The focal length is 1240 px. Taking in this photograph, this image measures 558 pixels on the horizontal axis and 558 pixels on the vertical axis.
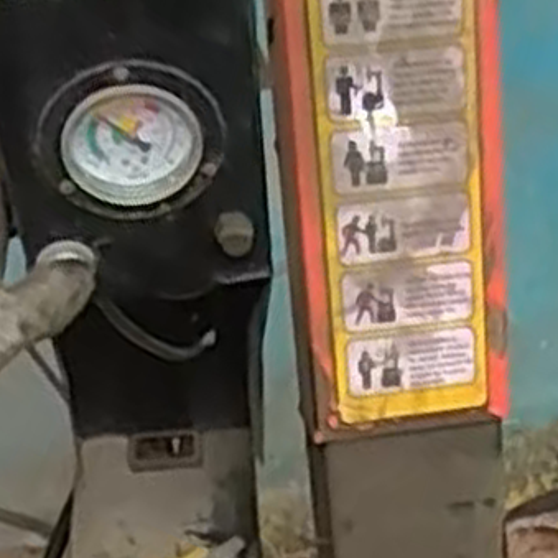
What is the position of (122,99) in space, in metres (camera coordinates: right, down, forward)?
(-0.066, -0.076, 0.542)

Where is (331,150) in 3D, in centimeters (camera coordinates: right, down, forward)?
(2.9, -6.9, 67.9)

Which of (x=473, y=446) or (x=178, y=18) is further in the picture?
(x=473, y=446)

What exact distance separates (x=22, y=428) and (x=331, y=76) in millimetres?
976

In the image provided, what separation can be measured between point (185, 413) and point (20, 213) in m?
0.296

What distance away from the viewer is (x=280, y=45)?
660 millimetres

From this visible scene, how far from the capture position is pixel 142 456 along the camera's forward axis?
0.851 metres

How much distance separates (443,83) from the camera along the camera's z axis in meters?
0.659

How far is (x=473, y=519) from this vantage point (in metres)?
0.784

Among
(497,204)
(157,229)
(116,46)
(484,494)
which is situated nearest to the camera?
(116,46)

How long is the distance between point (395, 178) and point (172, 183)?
0.158 metres

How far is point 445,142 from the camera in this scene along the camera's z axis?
675mm

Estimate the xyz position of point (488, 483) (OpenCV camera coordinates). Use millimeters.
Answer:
(132, 129, 767)

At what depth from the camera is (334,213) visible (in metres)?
0.686

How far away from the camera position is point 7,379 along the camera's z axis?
1472 millimetres

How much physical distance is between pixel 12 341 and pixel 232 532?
0.887ft

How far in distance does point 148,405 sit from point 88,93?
35.9cm

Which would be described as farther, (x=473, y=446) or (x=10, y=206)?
(x=473, y=446)

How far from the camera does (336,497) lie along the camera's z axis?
0.763 metres

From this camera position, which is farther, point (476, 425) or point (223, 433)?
point (223, 433)

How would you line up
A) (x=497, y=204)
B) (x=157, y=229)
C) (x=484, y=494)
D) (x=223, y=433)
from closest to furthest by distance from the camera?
(x=157, y=229) → (x=497, y=204) → (x=484, y=494) → (x=223, y=433)

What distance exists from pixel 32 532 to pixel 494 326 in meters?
1.077

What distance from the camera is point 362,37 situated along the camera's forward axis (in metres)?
0.648
